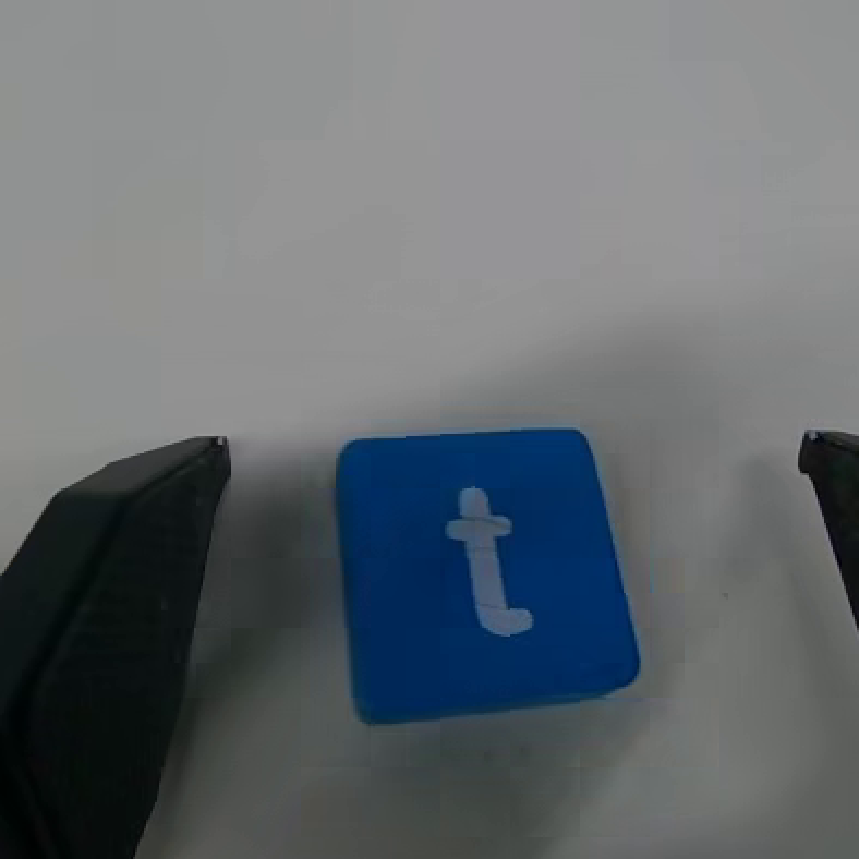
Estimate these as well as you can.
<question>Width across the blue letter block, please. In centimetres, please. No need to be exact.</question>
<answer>approximately 3 cm</answer>
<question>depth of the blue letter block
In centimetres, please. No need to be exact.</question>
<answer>approximately 10 cm</answer>
